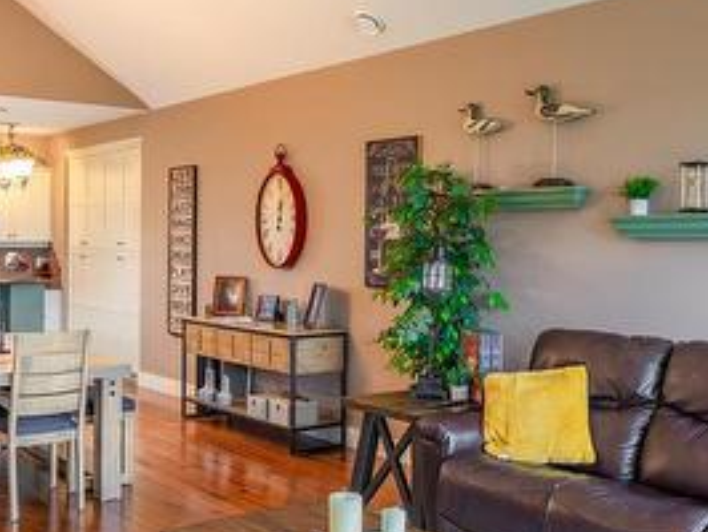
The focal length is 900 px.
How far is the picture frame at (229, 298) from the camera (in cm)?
703.5
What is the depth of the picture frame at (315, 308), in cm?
611.3
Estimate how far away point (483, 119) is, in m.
4.982
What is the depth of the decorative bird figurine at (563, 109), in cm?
459.4
